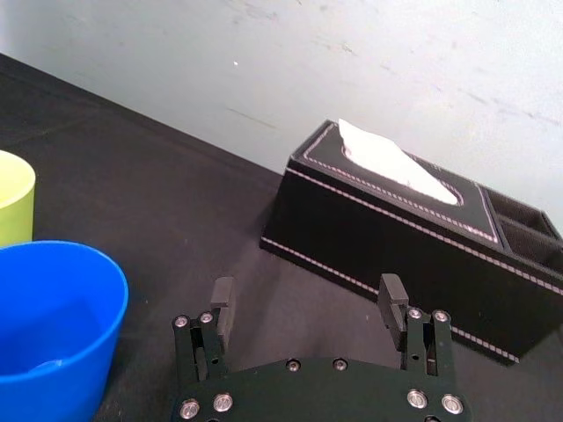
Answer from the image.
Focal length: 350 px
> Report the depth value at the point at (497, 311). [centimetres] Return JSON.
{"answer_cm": 26.6}
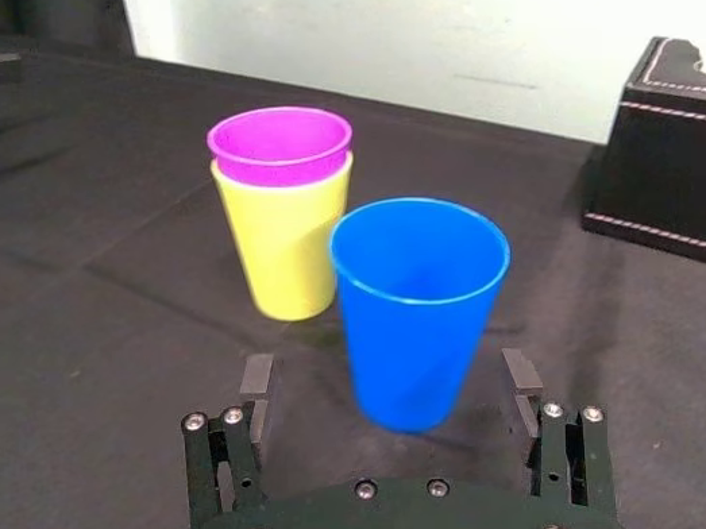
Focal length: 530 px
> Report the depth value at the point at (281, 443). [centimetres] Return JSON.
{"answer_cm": 21.8}
